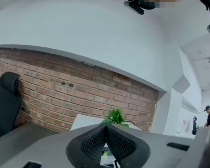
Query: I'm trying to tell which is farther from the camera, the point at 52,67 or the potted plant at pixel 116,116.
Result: The point at 52,67
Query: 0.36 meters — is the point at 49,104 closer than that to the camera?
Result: No
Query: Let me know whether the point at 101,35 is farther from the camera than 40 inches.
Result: No
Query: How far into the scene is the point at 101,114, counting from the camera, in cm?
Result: Roughly 58.3 centimeters
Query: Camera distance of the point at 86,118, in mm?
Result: Roughly 383 millimeters
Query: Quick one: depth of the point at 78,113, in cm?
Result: Roughly 53.5 centimeters
